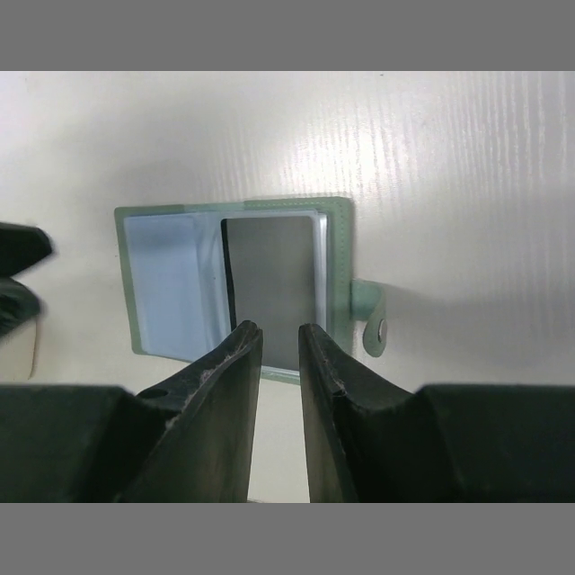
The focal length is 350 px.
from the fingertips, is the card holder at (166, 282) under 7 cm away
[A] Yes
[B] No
[B] No
